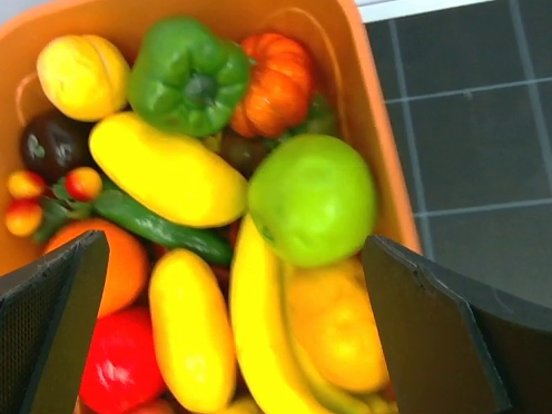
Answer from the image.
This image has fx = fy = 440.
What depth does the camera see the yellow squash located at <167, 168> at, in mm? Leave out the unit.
283
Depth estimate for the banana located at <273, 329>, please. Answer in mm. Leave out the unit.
299
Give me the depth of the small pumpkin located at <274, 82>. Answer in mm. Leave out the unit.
303
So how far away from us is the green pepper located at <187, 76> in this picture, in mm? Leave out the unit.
264
